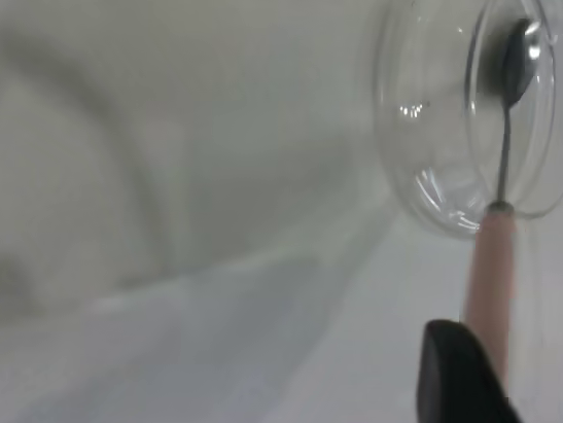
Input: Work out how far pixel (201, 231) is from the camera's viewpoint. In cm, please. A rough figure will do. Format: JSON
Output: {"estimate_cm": 14}
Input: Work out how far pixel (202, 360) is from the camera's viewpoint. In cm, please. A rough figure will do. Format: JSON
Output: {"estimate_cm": 15}
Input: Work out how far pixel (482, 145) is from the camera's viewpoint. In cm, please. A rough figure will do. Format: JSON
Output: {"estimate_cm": 22}
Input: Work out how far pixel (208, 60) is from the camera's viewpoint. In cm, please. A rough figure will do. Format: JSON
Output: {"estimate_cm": 14}
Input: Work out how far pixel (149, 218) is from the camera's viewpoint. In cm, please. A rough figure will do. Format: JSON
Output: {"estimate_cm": 13}
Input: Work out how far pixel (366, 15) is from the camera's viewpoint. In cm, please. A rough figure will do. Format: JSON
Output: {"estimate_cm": 17}
